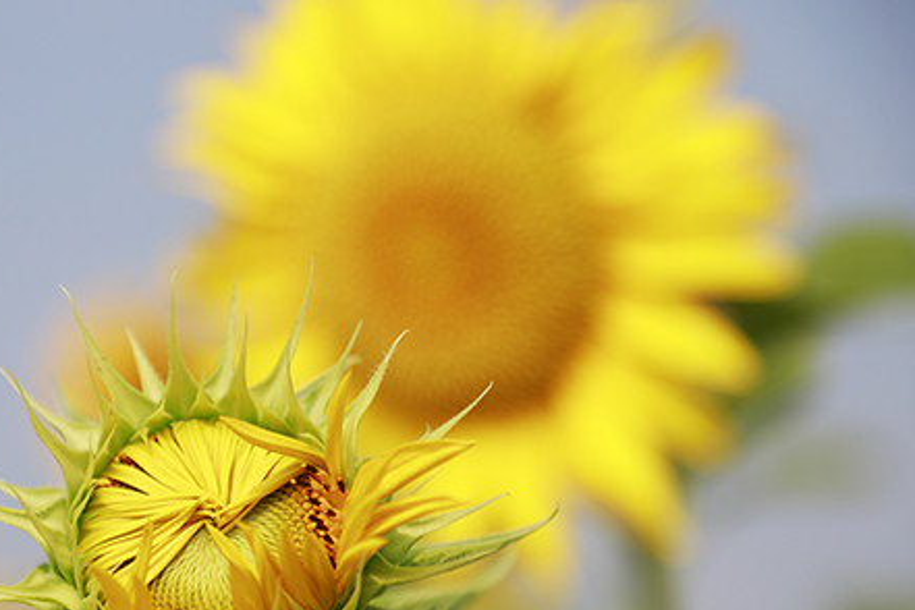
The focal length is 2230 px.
Find the distance between the yellow petal near x=679, y=343 and the camera.
~856 millimeters.
Find the distance between the budding sunflower near x=218, y=557 and the camera.
~433 millimeters.
Find the distance between the sunflower center disc near x=461, y=262 and the camera.
~803 millimeters.
Find the distance between pixel x=567, y=108 and the camera.
~862 millimeters.
Find the distance between pixel x=550, y=156 and the camera.
~840 millimeters.
